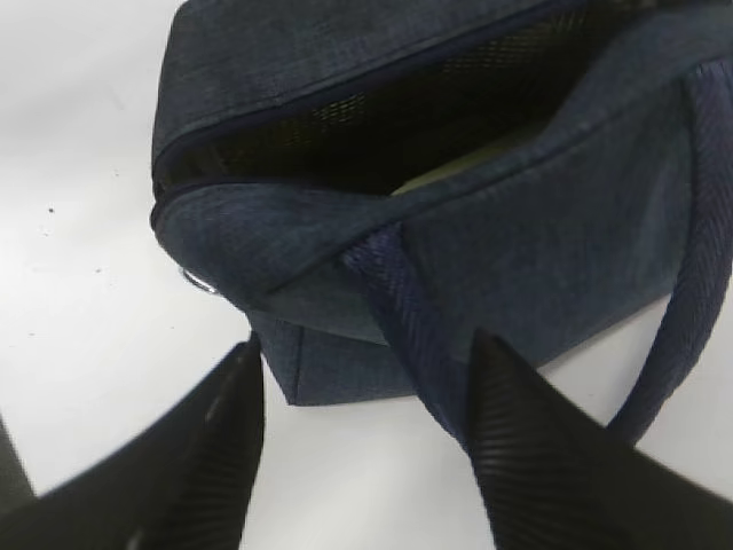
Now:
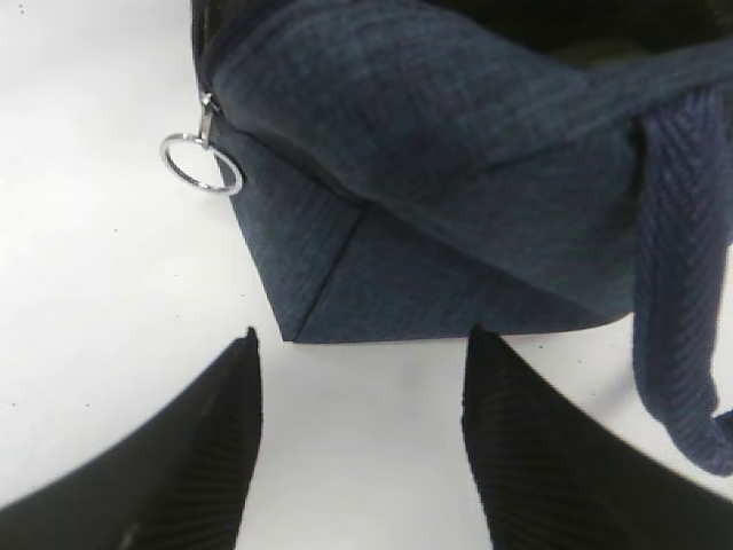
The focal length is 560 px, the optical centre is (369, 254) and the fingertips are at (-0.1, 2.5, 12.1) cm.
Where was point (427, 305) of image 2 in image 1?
[375, 370]
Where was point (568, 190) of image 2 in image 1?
[327, 298]
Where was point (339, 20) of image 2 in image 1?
[195, 208]
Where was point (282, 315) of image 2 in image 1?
[281, 385]
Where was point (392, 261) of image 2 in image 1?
[332, 341]
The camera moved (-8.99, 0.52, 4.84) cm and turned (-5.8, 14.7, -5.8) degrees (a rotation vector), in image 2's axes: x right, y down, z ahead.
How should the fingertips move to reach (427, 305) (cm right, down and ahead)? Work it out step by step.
In image 1: (375, 370)
Lens distortion: small
With the camera's turn undone = (375, 370) rotated by (5.8, -14.7, 5.8) degrees = (220, 307)
Disparity in x = 220 - 427 = -207 px
Pixels from centre = 220 - 369 = -149 px
Depth = (focal length × move right - pixels from centre × move ahead) / disparity = (560 × (-8.99) - (-149) × 4.84) / (-207) = (-5034.4 - (-721.16)) / (-207) = -4313.24 / (-207) = 20.8 cm
Right of the camera = (x - centre x) × depth / focal length = (427 - 369) × 20.8 / 560 = 2.2 cm
Down from the camera = (y - centre y) × depth / focal length = (305 - 254) × 20.8 / 560 = 1.9 cm
From the fingertips = (right, down, depth) - fingertips = (2.2, 1.9, 20.8) - (-0.1, 2.5, 12.1) = (2.3, -0.6, 8.7) cm
Between the fingers? no
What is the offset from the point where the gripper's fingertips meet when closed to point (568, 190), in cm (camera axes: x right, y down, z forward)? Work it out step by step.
In image 1: (327, 298)
Lens distortion: small
With the camera's turn undone = (327, 298) rotated by (5.8, -14.7, 5.8) degrees = (175, 230)
Disparity in x = 175 - 568 = -393 px
Pixels from centre = 175 - 369 = -194 px
Depth = (focal length × move right - pixels from centre × move ahead) / disparity = (560 × (-8.99) - (-194) × 4.84) / (-393) = (-5034.4 - (-938.96)) / (-393) = -4095.44 / (-393) = 10.4 cm
Right of the camera = (x - centre x) × depth / focal length = (568 - 369) × 10.4 / 560 = 3.7 cm
Down from the camera = (y - centre y) × depth / focal length = (190 - 254) × 10.4 / 560 = -1.2 cm
From the fingertips = (right, down, depth) - fingertips = (3.7, -1.2, 10.4) - (-0.1, 2.5, 12.1) = (3.8, -3.7, -1.7) cm
Between the fingers? no
